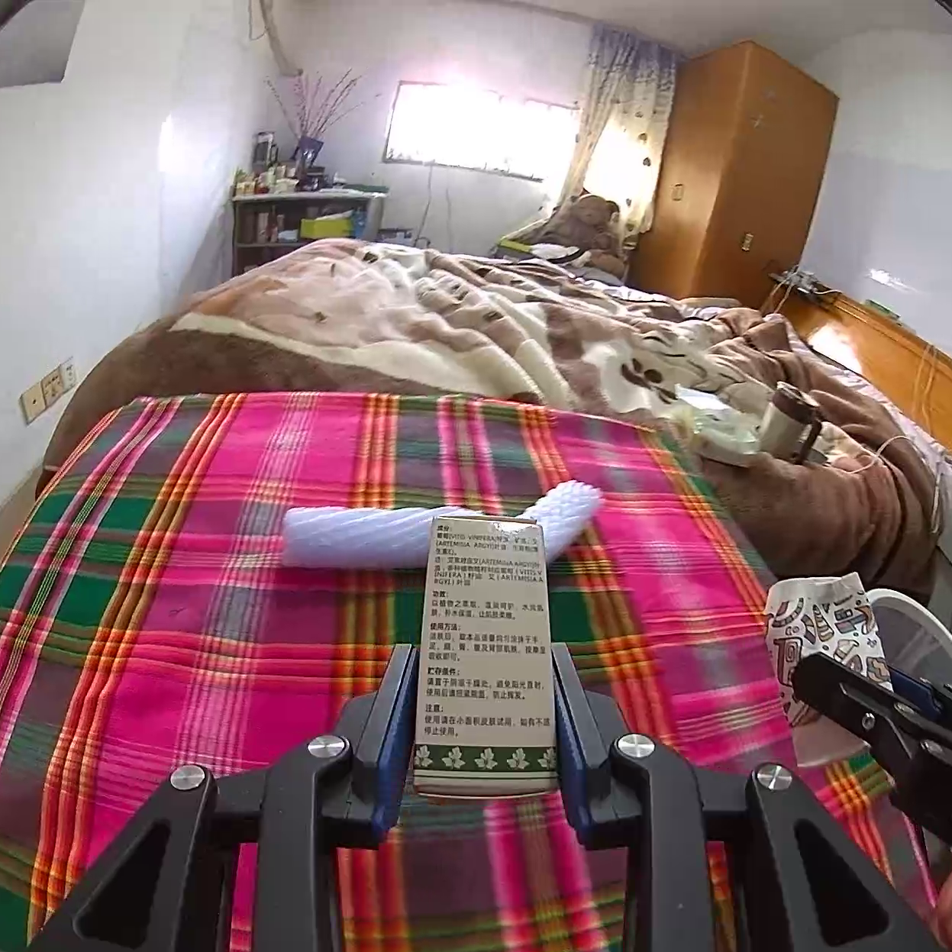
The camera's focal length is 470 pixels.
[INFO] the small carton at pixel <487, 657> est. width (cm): 3
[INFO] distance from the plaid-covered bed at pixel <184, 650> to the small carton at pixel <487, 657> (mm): 181
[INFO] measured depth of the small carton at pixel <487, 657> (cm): 10
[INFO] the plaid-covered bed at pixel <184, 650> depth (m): 0.20
